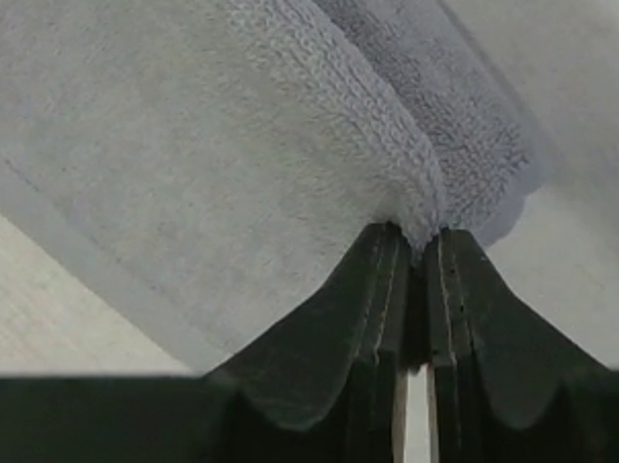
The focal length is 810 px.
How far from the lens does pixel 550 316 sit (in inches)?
9.70

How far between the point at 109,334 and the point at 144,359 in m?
0.014

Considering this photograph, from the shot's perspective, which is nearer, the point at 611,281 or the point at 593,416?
the point at 593,416

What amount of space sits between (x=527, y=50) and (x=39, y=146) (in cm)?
14.5

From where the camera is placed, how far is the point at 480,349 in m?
0.085

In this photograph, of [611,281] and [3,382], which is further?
[611,281]

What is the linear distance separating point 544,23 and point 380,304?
0.133 m

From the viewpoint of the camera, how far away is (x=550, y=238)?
23.5 centimetres

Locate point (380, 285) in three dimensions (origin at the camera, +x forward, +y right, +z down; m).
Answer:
(0.109, 0.010, 0.007)

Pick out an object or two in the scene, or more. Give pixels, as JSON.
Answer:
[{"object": "grey towel", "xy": [179, 31]}]

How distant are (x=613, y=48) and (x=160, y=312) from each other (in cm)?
16.0

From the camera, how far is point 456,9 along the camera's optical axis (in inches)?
8.29

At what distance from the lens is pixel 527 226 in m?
0.234

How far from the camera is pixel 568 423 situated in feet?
0.125

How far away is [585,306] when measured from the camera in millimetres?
242

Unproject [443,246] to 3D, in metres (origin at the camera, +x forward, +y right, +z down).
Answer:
(0.126, 0.021, 0.002)

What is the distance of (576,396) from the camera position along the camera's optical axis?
0.119 ft

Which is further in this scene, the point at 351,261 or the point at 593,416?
the point at 351,261
